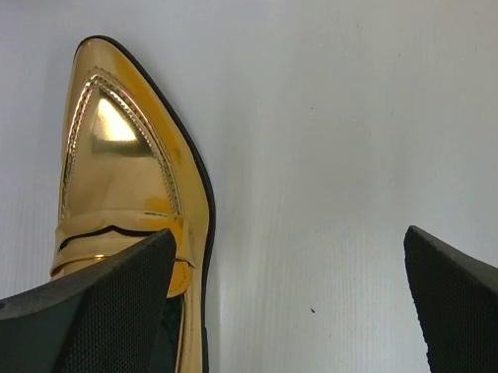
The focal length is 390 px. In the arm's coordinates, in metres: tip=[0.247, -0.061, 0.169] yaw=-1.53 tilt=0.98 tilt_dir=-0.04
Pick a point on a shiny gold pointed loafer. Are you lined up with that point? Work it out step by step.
Shiny gold pointed loafer: at (134, 178)
Spot straight below the gripper: (264, 230)
Gap right in the picture ≈ -0.087 m
Gap up in the picture ≈ 0.034 m
Picture right, in the arm's axes = (cos(yaw), sin(yaw)) = (cos(-1.53), sin(-1.53)) = (0.041, -0.999)
Picture up, in the arm's axes = (-sin(yaw), cos(yaw)) = (0.999, 0.041)
Move = gap right × picture right + gap up × picture up = -0.087 × (0.041, -0.999) + 0.034 × (0.999, 0.041) = (0.030, 0.088) m
New position = tip + move = (0.247, -0.061) + (0.030, 0.088) = (0.277, 0.027) m
Distance to move = √(0.030² + 0.088²) = 0.093 m
Lined up (within 0.02 m)? 0.093 ≥ 0.02, so no
